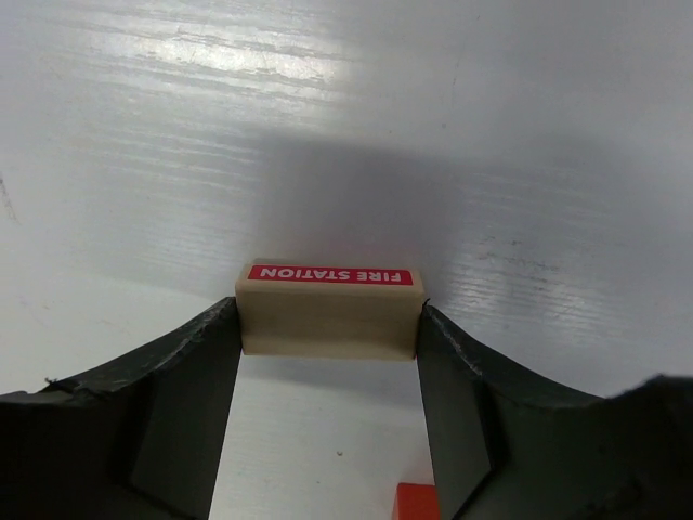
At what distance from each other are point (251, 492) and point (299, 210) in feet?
0.48

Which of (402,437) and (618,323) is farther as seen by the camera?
(402,437)

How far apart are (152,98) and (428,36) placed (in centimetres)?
8.1

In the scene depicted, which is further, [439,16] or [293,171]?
[293,171]

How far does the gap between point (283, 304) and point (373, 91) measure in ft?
0.23

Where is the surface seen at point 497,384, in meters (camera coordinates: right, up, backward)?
(0.027, -0.022, -0.077)

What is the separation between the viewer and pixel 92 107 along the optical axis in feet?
0.42

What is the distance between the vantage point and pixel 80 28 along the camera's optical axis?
0.386ft

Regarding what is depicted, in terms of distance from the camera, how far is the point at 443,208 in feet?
0.44

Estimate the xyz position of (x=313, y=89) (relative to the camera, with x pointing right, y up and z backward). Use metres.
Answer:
(-0.009, 0.050, -0.121)

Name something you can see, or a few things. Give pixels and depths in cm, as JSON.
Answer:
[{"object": "tan FIRE STATION block", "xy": [327, 312], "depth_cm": 13.3}, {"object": "white table", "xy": [520, 130], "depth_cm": 12.2}]

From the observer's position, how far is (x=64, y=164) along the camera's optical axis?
136 millimetres

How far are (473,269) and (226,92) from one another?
0.313 ft

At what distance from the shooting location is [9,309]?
163 millimetres

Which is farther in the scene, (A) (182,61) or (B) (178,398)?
(A) (182,61)

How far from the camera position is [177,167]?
13.4 cm

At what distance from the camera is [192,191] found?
5.39 inches

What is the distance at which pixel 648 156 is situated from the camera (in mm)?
123
